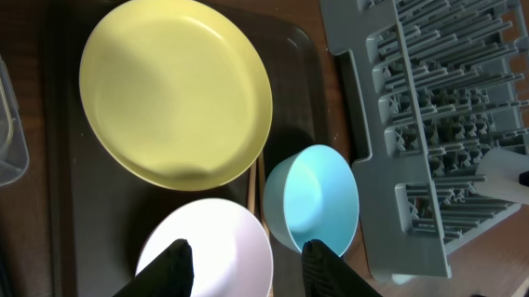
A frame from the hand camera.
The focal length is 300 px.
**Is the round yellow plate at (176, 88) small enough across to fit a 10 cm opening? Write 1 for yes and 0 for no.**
0

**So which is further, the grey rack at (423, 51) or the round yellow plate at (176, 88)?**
the grey rack

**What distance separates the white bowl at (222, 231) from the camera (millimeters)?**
~302 mm

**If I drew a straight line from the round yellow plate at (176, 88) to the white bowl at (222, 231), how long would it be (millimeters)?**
~148 mm

